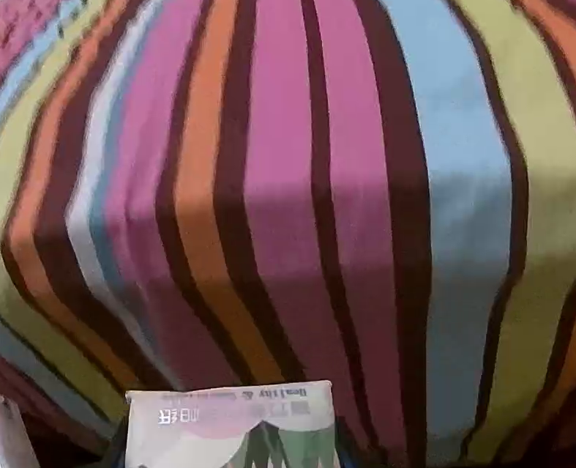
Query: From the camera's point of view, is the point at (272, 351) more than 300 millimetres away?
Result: no
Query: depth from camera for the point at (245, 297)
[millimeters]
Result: roughly 188 millimetres
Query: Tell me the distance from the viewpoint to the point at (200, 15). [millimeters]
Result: roughly 261 millimetres
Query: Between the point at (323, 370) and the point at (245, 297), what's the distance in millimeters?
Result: roughly 63 millimetres
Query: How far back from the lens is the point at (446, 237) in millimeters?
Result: roughly 158 millimetres
